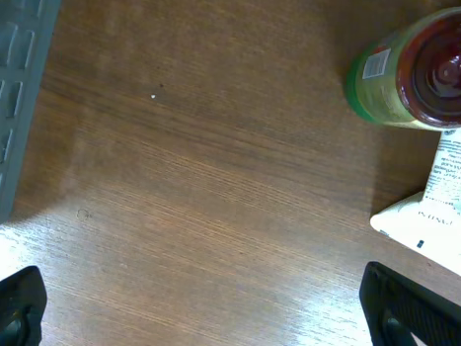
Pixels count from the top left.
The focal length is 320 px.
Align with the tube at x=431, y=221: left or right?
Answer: That's right.
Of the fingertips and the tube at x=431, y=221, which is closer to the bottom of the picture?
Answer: The fingertips are nearer the bottom of the picture than the tube at x=431, y=221.
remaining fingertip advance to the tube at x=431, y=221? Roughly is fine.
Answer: About 5 inches along the axis.
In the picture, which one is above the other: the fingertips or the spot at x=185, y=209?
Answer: The spot at x=185, y=209 appears above the fingertips in the picture.
